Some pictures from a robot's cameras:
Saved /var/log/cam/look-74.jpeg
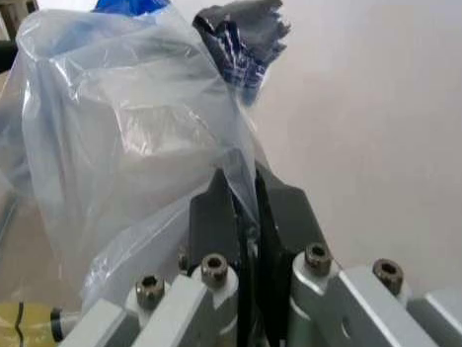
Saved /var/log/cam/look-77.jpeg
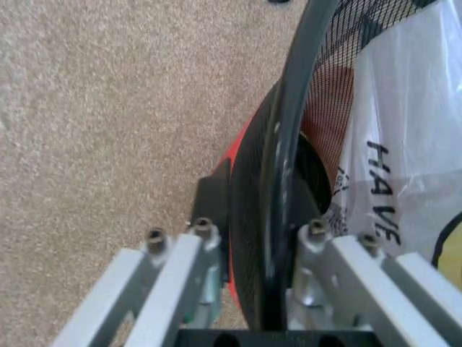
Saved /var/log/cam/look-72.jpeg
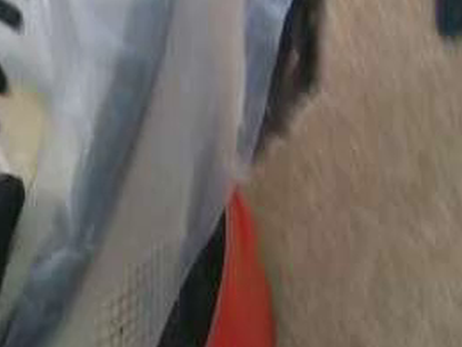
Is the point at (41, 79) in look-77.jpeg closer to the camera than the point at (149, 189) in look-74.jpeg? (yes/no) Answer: no
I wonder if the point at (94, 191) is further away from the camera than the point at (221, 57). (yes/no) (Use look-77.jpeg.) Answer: no
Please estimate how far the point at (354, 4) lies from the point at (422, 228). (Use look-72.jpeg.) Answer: 0.139 m
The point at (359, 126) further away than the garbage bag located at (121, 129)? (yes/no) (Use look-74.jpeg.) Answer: yes
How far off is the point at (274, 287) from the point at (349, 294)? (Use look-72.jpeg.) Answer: 0.046 m
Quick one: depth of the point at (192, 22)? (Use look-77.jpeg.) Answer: 0.324 m
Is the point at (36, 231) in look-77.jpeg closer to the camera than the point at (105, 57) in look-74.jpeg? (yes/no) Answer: no
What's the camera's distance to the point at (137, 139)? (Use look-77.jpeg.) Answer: 0.297 m
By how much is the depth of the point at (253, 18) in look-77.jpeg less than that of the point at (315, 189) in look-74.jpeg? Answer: 0.158 m
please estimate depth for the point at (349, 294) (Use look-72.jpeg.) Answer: 0.357 m
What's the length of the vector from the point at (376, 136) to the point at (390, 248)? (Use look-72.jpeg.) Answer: 0.061 m
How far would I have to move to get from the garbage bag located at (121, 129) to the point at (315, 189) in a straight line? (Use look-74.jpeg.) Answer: 0.416 m
